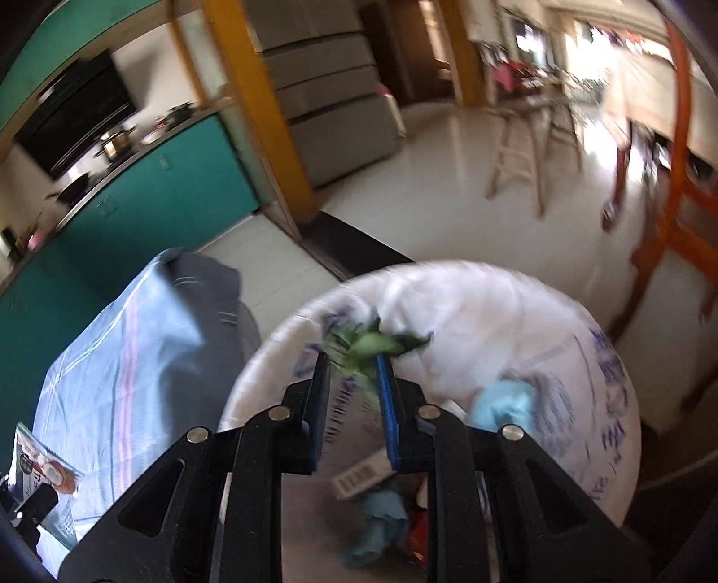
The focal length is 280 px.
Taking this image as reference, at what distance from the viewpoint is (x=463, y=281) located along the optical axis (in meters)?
0.220

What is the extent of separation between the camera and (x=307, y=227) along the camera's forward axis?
1.380 meters

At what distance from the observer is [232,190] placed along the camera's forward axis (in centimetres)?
154.1

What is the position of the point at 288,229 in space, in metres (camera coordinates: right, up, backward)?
(-0.346, 0.319, -1.374)

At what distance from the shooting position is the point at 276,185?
3.616ft

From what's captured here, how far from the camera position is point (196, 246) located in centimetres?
157.1

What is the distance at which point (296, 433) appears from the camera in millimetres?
71

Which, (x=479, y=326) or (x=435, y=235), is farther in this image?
(x=435, y=235)

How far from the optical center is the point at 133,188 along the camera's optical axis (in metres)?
1.142

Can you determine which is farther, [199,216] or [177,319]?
[199,216]

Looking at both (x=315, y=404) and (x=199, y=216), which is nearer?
(x=315, y=404)

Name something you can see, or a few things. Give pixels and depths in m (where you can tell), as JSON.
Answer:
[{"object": "wrapper", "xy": [42, 466]}, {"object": "orange chair", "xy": [682, 224]}, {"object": "table", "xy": [112, 359]}, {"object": "bag", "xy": [471, 304], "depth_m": 0.225}, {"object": "dark mat", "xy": [359, 255], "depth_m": 1.086}, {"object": "barcoded scrap", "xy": [359, 480]}]

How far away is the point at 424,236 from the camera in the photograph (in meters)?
1.087

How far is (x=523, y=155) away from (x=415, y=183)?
68.1 cm

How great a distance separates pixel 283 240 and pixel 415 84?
398.3 centimetres

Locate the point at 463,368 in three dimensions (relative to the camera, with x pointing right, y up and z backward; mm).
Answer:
(108, -78, -255)

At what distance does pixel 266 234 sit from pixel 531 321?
1489mm

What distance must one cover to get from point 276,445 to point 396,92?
191.21 inches
